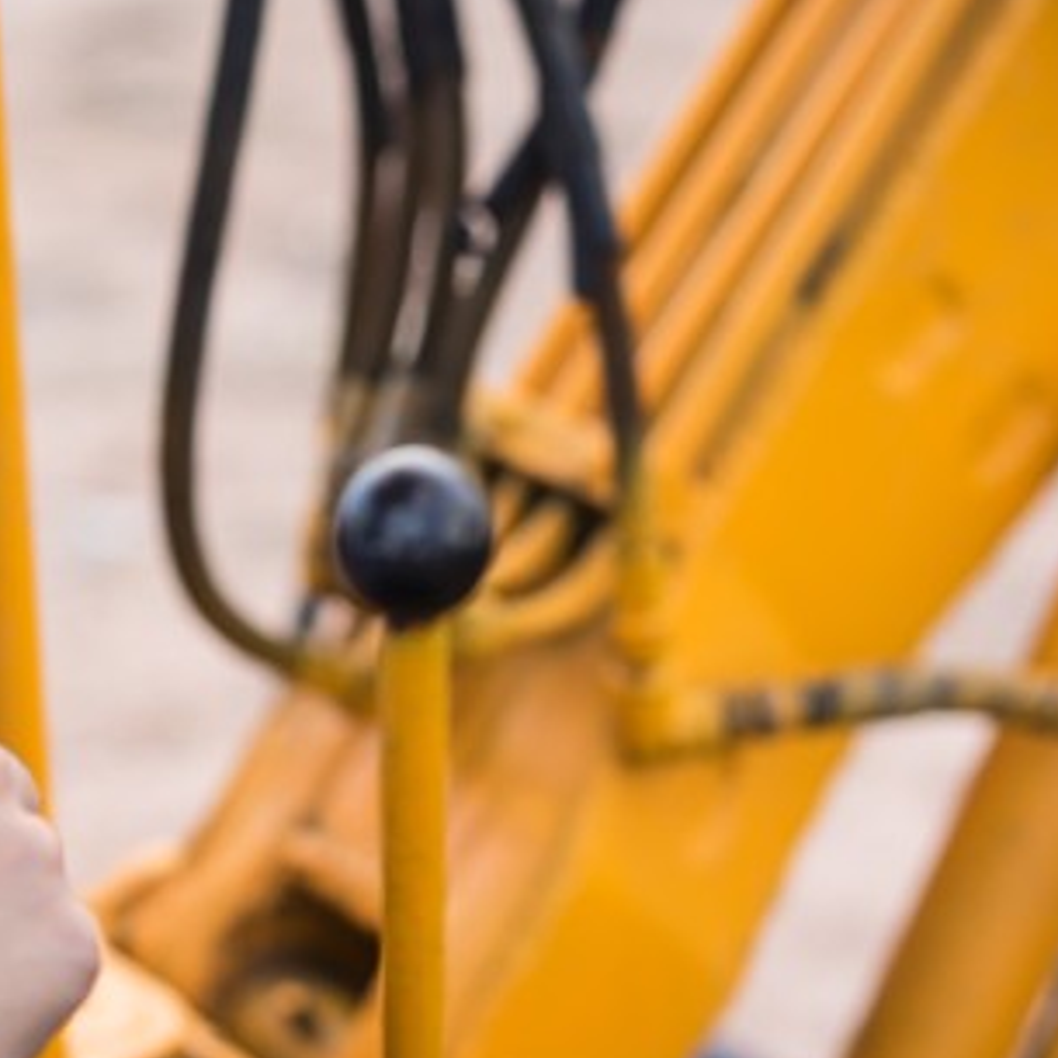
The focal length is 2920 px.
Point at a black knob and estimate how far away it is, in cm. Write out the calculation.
Position in the image: (411, 535)
Edge pixels: (411, 449), (411, 622)
Apparent size = 622 - 449 = 173 px
Physical size: about 4.4 cm
Depth = focal length * physical size / apparent size = 2920 * 4.4 / 173 = 74.3 cm
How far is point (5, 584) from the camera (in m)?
0.846
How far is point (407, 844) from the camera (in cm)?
76.2
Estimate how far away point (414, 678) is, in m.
0.753
